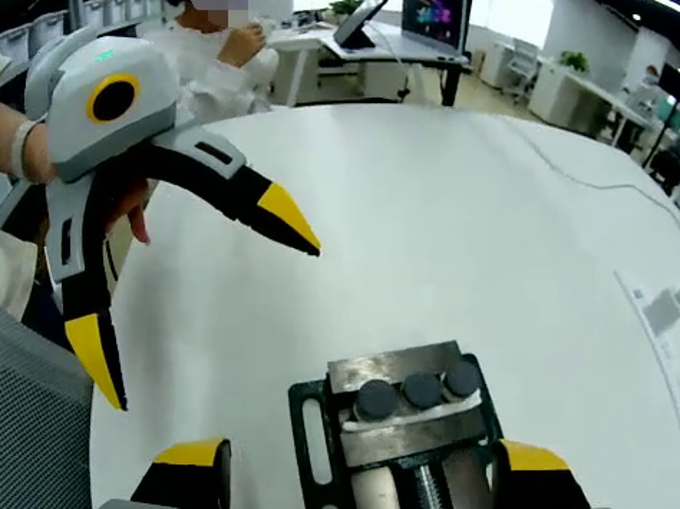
**Of the two, the dark rubber stopper at x=421, y=390 and pixel x=601, y=419, which is closest to the camera?**
dark rubber stopper at x=421, y=390

**What distance is pixel x=141, y=367 from the camera at, in inches? Digits only.**
7.9

**Distance from camera: which is greater, pixel x=514, y=463 or pixel x=385, y=297?**
pixel x=385, y=297

**Depth of pixel x=207, y=360 from the viewer, in inches? Digits only.**
8.1

